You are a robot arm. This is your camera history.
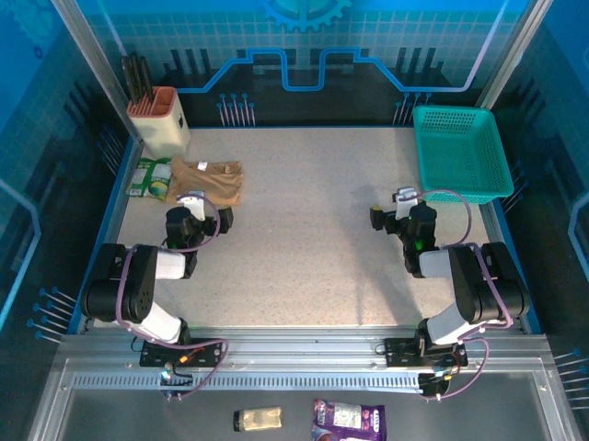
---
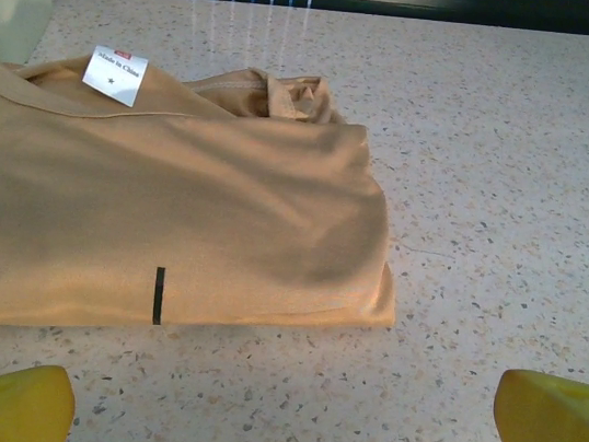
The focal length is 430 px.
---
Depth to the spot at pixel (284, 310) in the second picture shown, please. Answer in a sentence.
From where the picture was taken, the spot at pixel (284, 310) in the second picture shown is about 164 millimetres away.
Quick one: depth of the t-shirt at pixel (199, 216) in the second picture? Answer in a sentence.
From the lens, the t-shirt at pixel (199, 216) in the second picture is about 167 millimetres away.
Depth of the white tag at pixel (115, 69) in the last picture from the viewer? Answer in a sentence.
From the lens, the white tag at pixel (115, 69) in the last picture is about 209 millimetres away.
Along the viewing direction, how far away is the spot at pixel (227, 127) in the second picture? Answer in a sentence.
The spot at pixel (227, 127) in the second picture sits 199 millimetres from the camera.
